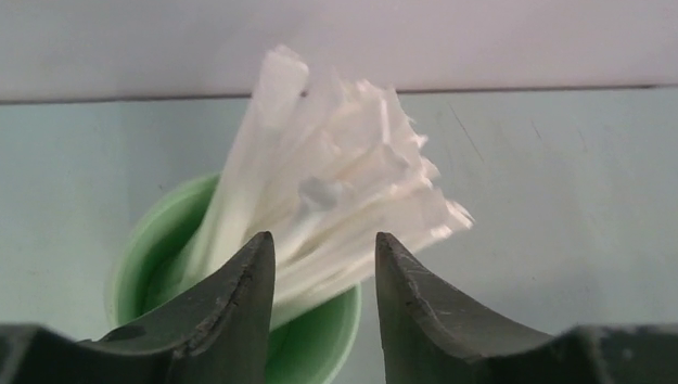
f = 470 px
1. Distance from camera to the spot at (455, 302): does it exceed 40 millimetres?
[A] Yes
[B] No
A
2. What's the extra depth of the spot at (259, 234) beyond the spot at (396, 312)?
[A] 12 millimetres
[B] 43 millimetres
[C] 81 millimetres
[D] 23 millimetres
B
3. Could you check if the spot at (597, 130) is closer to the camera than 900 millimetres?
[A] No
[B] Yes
B
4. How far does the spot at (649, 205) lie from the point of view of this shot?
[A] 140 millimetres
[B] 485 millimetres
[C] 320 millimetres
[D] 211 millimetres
B
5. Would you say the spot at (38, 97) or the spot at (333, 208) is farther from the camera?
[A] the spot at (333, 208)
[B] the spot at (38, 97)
B
